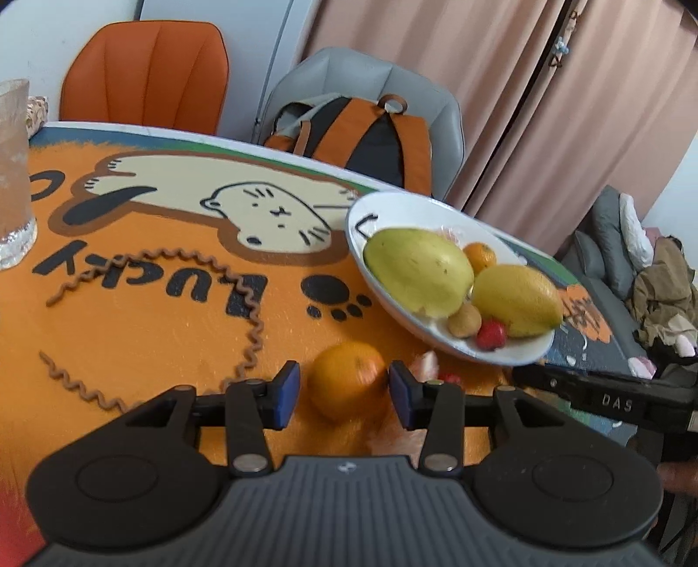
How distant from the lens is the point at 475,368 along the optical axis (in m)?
0.230

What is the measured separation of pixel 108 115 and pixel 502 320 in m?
0.989

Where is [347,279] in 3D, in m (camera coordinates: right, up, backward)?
(0.002, 0.008, -0.256)

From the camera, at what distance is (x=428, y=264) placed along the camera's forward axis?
0.202 metres

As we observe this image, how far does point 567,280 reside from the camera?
44.7 centimetres

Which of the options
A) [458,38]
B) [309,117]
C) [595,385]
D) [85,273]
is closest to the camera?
[595,385]

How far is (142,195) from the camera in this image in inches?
9.66

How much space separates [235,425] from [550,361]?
310mm

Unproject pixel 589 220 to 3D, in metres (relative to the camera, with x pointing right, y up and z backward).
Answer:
(1.602, 0.459, -1.653)

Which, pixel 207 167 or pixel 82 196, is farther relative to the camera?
pixel 207 167

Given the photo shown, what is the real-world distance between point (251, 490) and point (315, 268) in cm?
20.9

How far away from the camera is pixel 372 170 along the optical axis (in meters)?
0.604

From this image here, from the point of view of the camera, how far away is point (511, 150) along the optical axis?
132.2cm

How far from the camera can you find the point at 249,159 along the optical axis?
0.353 metres

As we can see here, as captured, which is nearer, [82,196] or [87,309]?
[87,309]

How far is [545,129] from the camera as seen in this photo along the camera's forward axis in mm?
1229

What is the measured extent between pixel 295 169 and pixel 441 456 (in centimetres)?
37.0
